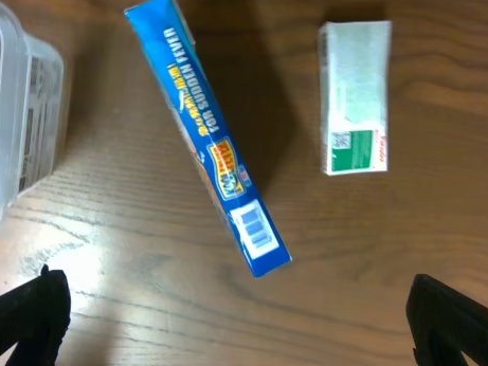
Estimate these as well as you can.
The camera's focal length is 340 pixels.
* **jaw tips to the barcode at (255,232) forward along the gripper's pointing direction:** 10.1 cm
* **left/right shift for the barcode at (255,232):** 1.0 cm to the right
